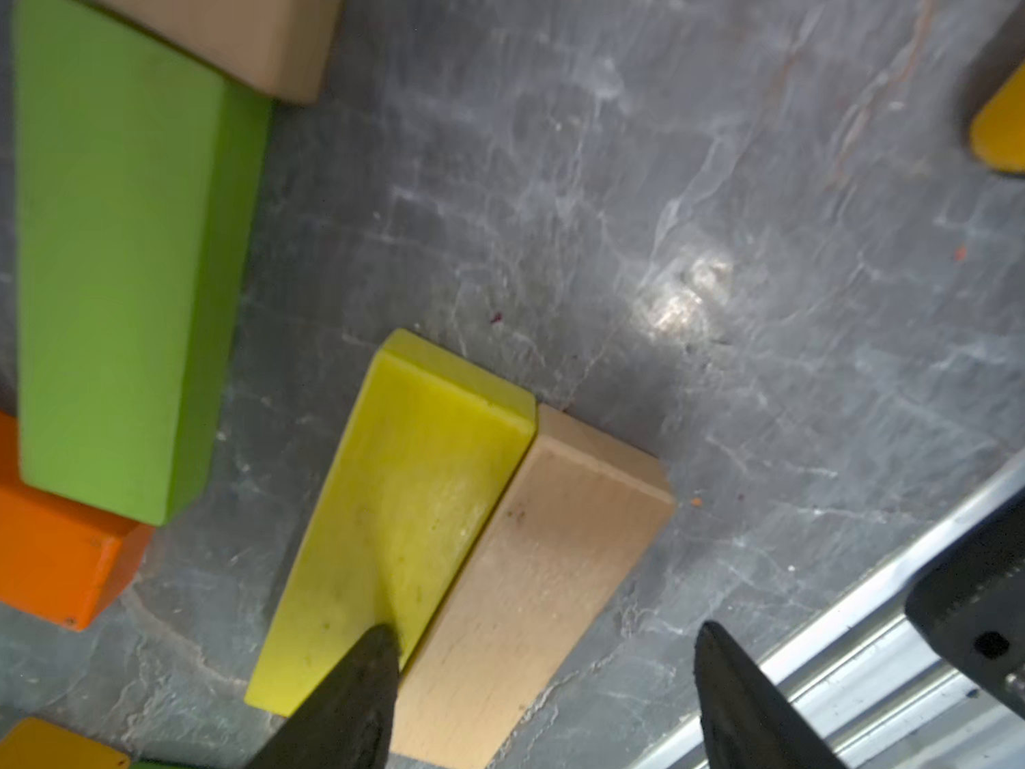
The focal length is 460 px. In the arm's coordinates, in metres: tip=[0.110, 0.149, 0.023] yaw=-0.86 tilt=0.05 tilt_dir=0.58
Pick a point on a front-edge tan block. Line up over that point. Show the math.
Front-edge tan block: at (565, 524)
Going straight down, the gripper lands at: (551, 646)
Offset right in the picture ≈ 0.002 m
Offset up in the picture ≈ 0.030 m
Picture right, in the arm's axes = (cos(yaw), sin(yaw)) = (cos(-0.86), sin(-0.86)) = (0.652, -0.758)
Picture up, in the arm's axes = (-sin(yaw), cos(yaw)) = (0.758, 0.652)
Move = offset right × picture right + offset up × picture up = 0.002 × (0.652, -0.758) + 0.030 × (0.758, 0.652) = (0.024, 0.018) m
Goal = tip + move = (0.110, 0.149) + (0.024, 0.018) = (0.134, 0.167) m
Distance to move = √(0.024² + 0.018²) = 0.030 m
Lined up already (within 0.02 m)? 0.030 ≥ 0.02, so no
